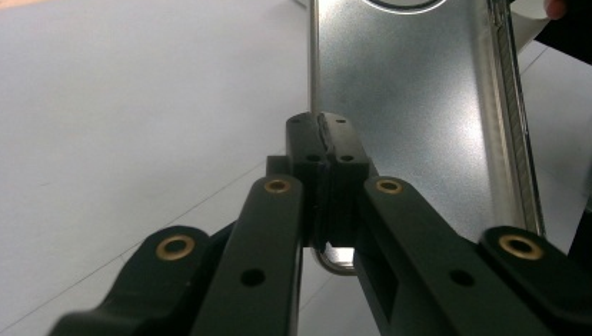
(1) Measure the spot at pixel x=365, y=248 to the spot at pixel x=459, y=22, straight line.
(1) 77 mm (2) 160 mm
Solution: (2) 160 mm
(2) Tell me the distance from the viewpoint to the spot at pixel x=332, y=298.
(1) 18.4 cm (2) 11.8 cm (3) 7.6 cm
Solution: (1) 18.4 cm
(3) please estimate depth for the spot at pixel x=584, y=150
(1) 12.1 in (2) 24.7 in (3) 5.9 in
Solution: (1) 12.1 in
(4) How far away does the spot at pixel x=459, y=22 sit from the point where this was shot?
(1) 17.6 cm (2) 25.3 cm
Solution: (1) 17.6 cm
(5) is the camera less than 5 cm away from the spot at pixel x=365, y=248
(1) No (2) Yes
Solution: (1) No
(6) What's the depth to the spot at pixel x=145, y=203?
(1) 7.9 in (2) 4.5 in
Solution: (1) 7.9 in
